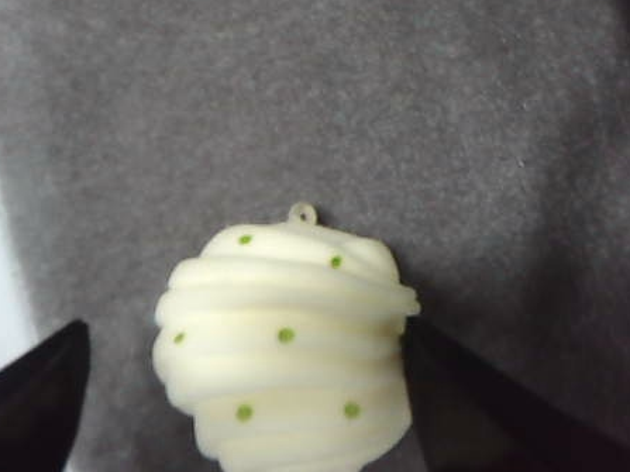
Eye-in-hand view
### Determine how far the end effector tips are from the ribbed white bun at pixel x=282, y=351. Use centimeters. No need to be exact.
1

